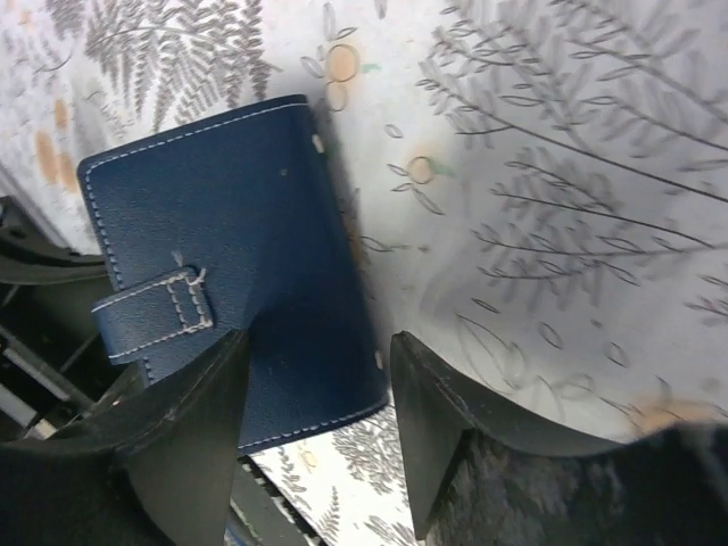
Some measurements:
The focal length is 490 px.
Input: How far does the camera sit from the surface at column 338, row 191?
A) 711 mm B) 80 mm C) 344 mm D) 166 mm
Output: D
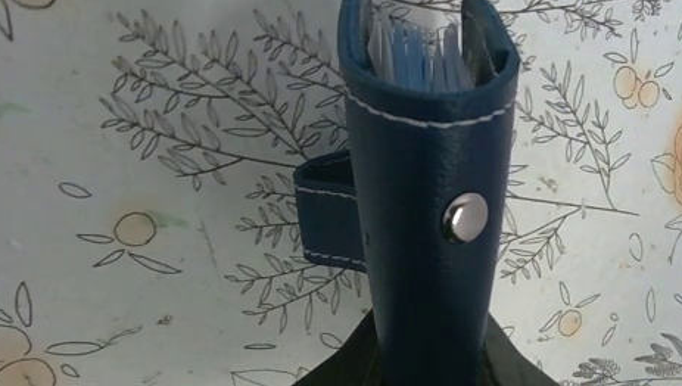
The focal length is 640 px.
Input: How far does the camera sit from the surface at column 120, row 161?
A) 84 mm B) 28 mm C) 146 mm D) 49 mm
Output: C
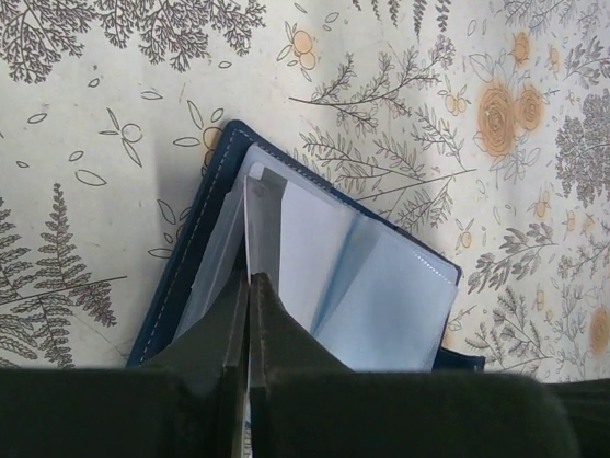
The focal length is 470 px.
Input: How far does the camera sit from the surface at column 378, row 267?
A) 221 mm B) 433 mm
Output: A
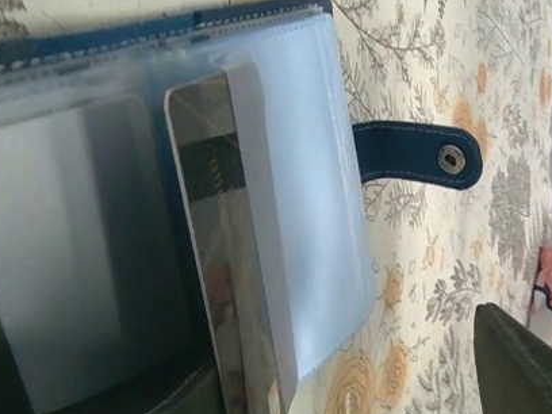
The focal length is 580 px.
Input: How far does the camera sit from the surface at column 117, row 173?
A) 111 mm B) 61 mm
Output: A
